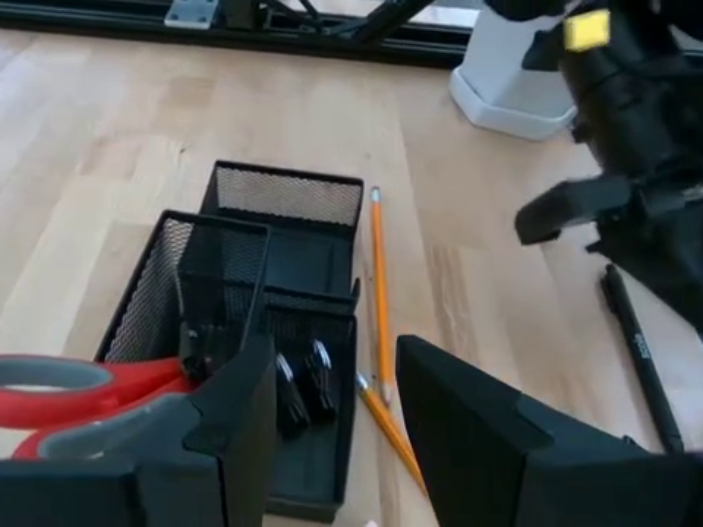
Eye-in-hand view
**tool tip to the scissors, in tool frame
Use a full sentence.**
The three-part move needed to put the fingertips on the scissors is 2.7 in left, 1.3 in down and 1.1 in forward.

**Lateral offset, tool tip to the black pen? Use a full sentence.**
The sideways correction needed to align the end effector with the black pen is 8.7 in right.

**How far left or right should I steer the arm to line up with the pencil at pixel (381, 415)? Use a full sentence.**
Measured left/right from the fingertips, the pencil at pixel (381, 415) sits 1.6 in right.

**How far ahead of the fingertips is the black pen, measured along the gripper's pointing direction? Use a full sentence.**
For the fingertips to be even with the black pen, the arm must advance 8.6 in.

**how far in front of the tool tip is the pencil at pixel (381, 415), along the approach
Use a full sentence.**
Measured along the approach axis, the fingertips are short of the pencil at pixel (381, 415) by 5.0 in.

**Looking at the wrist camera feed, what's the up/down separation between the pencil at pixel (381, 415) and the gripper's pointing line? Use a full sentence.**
To line the gripper up with the pencil at pixel (381, 415) in its own frame, it must move 4.5 in down.

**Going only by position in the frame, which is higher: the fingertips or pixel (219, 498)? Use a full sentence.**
The fingertips are higher in the frame.

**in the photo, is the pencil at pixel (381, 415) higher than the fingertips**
No.

